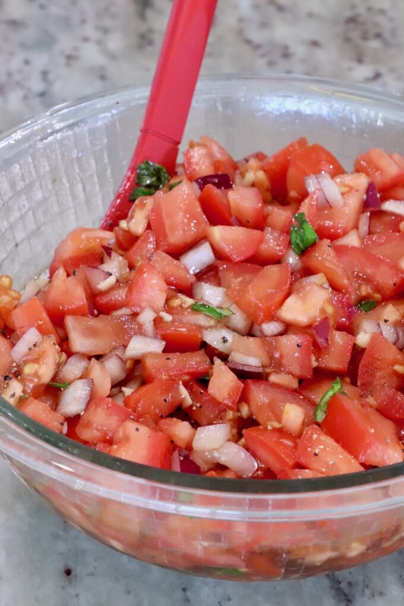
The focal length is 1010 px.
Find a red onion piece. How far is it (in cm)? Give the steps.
Pixel: (215, 181)
Endpoints: (193, 181), (231, 181)
Size in pixels = 231 − 193 = 38 px
Actual size ≈ 1.5 cm
Distance = focal length × actual size / size in pixels = 1010 × 1.5 / 38 = 39.9 cm
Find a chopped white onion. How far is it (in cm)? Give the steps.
Pixel: (75, 397)
Endpoints: (62, 414), (90, 379)
Size in pixels = √((90 − 62)² + (414 − 379)²) = 45 px
Actual size ≈ 1.6 cm
Distance = focal length × actual size / size in pixels = 1010 × 1.6 / 45 = 35.9 cm
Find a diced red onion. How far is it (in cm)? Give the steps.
Pixel: (237, 459)
Endpoints: (220, 448), (255, 471)
Size in pixels = √((255 − 220)² + (471 − 448)²) = 42 px
Actual size ≈ 1.4 cm
Distance = focal length × actual size / size in pixels = 1010 × 1.4 / 42 = 33.7 cm
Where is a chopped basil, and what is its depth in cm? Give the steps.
Pixel: (327, 399)
Endpoints: (315, 420), (340, 379)
Size in pixels = √((340 − 315)² + (420 − 379)²) = 48 px
Actual size ≈ 1.6 cm
Distance = focal length × actual size / size in pixels = 1010 × 1.6 / 48 = 33.7 cm
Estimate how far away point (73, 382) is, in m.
0.35
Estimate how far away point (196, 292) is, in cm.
38.5
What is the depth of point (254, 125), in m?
0.49
